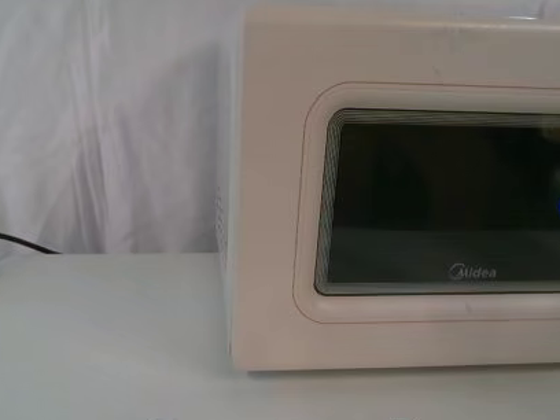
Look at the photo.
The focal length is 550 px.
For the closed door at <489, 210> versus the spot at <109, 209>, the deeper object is the spot at <109, 209>.
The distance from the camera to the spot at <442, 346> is 39.3 cm.
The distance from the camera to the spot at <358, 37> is 31.4 cm.
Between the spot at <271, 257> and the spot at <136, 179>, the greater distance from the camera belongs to the spot at <136, 179>.
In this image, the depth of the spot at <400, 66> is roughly 32.3 cm.
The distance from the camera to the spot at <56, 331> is 44.0 cm.
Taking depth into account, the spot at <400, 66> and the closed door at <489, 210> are 12.0 cm apart.
